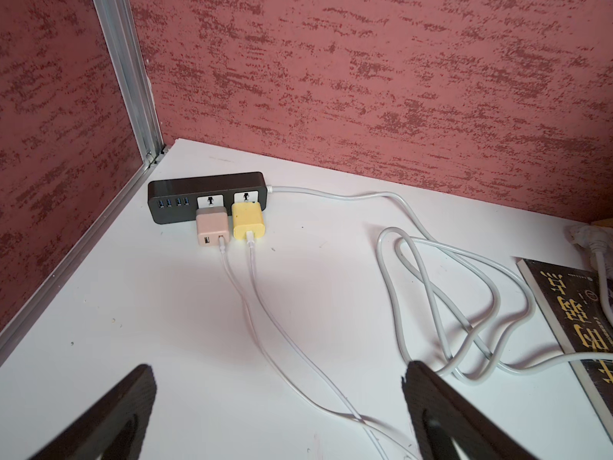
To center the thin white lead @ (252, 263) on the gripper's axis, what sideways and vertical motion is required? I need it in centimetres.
left by 3.6 cm and down by 10.3 cm
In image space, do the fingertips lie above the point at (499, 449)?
yes
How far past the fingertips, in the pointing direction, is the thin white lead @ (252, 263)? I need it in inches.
8.7 in
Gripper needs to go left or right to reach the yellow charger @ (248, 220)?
left
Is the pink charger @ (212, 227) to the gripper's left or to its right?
left
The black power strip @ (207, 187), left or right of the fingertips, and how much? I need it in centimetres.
left by 9.8 cm
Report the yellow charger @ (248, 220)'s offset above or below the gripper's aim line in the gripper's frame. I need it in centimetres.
down by 6.3 cm
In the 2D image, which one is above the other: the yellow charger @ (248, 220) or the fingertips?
the yellow charger @ (248, 220)
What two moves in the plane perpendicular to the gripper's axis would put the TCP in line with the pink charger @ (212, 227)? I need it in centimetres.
left by 8.7 cm and down by 6.4 cm
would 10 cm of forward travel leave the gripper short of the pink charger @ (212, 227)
yes
